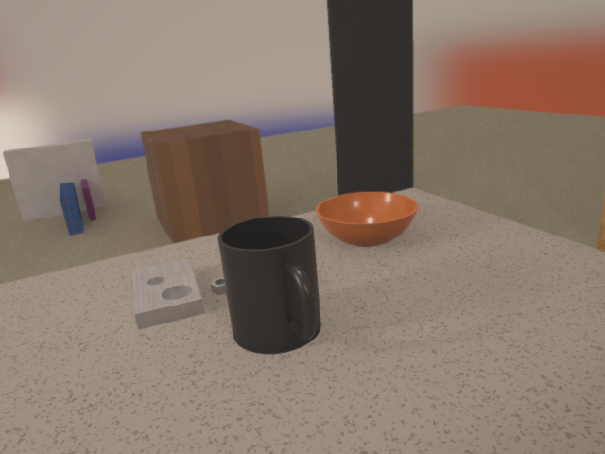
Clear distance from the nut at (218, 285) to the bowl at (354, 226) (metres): 0.134
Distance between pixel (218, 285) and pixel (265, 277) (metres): 0.142
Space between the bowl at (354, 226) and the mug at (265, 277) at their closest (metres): 0.119
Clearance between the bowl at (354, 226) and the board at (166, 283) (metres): 0.161
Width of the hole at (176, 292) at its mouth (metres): 0.030
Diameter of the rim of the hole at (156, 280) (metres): 0.018
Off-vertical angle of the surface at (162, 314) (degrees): 0
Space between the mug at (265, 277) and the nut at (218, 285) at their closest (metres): 0.051
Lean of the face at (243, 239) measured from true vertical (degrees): 0
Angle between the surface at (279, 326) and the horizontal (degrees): 90
